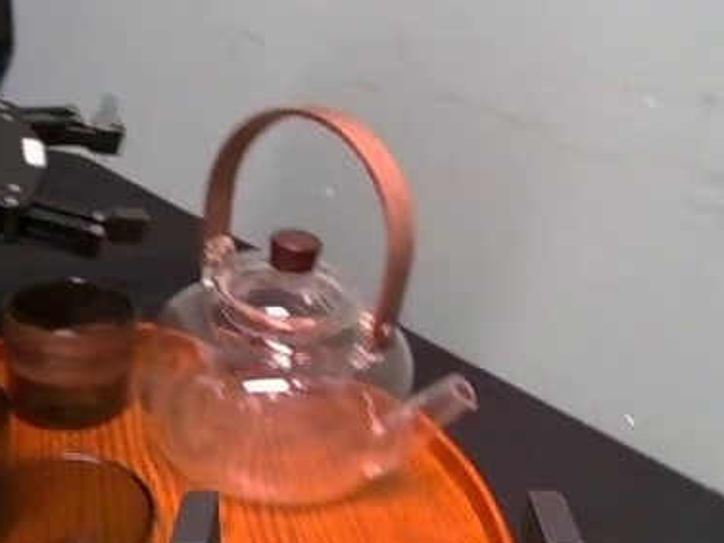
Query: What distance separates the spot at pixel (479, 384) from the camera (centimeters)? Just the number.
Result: 53.0
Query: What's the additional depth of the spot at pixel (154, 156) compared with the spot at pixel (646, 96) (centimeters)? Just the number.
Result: 35.5
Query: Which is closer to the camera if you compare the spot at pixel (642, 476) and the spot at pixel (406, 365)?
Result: spot at pixel (406, 365)
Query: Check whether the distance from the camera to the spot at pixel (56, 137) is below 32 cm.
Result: no
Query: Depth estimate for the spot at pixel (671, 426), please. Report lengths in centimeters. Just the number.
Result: 48.3
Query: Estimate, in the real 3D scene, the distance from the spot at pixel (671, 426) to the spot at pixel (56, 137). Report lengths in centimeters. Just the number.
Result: 41.8
